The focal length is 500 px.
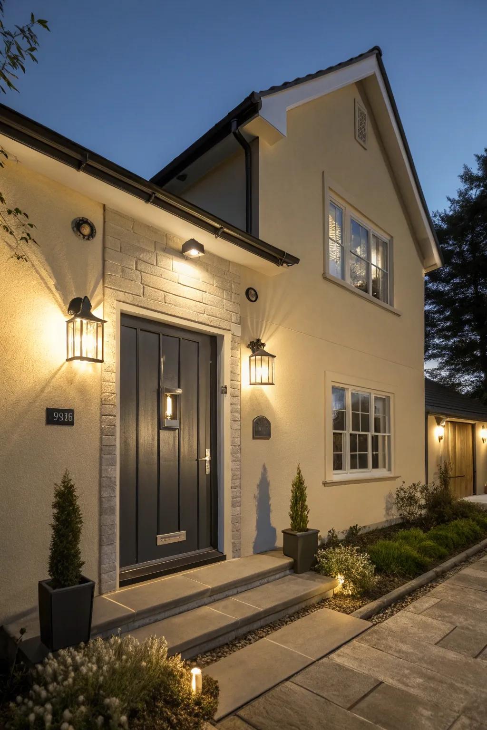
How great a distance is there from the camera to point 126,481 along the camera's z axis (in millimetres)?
5004

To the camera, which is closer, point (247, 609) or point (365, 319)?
point (247, 609)

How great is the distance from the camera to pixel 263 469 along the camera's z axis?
6492 mm

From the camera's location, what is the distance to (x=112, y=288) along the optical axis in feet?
16.1

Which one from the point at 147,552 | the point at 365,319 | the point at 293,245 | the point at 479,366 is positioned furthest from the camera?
the point at 479,366

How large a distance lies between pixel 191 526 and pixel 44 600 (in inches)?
87.4

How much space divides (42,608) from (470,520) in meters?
8.00

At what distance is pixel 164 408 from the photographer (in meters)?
5.42

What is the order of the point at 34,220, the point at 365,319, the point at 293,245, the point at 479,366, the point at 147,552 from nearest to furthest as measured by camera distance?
the point at 34,220
the point at 147,552
the point at 293,245
the point at 365,319
the point at 479,366

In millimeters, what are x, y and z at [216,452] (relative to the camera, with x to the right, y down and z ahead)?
(-320, 1046, 5957)

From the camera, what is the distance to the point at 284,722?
3.17 metres

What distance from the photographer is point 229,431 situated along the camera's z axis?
19.6 feet

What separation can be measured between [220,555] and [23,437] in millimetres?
2751

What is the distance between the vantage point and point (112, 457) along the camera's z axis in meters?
4.71

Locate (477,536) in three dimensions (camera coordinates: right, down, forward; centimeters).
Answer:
(407, 298, 870)

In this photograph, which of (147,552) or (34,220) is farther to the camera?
(147,552)

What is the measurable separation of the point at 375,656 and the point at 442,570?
311cm

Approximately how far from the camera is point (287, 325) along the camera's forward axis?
278 inches

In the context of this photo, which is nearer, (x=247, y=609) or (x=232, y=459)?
(x=247, y=609)

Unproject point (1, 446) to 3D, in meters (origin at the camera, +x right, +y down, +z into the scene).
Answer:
(-1.93, 0.65, 3.98)

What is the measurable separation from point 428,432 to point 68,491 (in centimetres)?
1054

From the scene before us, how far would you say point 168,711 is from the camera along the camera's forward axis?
9.88ft

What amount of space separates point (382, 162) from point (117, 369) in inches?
315
